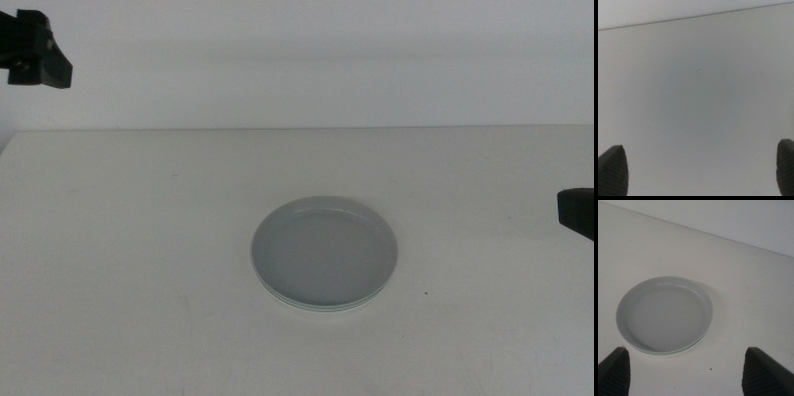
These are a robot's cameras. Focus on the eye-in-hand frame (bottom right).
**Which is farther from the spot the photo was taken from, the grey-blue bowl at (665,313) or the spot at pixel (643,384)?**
the grey-blue bowl at (665,313)

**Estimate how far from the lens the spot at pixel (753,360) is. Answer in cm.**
~10.7 centimeters

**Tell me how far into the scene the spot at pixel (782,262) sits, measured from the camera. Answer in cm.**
~60.7 centimeters

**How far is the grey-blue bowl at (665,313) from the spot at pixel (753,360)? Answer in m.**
~0.404 meters

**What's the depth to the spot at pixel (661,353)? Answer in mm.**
~428 millimeters

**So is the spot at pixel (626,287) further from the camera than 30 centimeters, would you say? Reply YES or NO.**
YES

